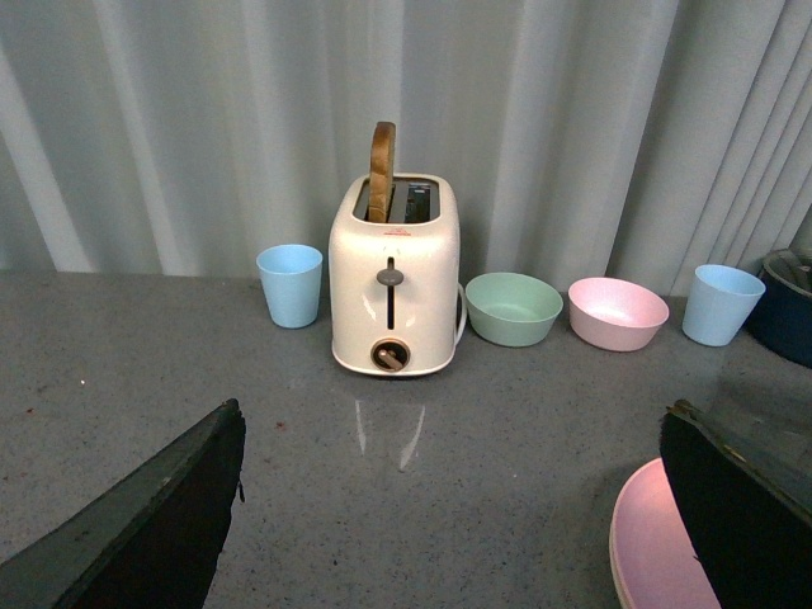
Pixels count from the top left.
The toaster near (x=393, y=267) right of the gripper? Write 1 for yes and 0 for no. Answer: 0
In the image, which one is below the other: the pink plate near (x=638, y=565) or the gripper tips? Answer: The pink plate near (x=638, y=565) appears below the gripper tips in the image.
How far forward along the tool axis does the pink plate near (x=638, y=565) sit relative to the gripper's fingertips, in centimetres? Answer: 14.2cm in the pointing direction.
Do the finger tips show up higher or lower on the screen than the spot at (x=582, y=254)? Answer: In the image, the finger tips appear lower than the spot at (x=582, y=254).
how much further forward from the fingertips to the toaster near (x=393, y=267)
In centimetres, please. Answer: 34.0cm forward.
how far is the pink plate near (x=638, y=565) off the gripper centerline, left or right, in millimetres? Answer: I'd say 158mm right.
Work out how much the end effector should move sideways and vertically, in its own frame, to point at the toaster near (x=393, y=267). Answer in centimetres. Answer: Move the gripper 1.9cm left and 12.5cm down.
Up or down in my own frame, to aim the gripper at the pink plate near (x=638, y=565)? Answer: The gripper should go down.
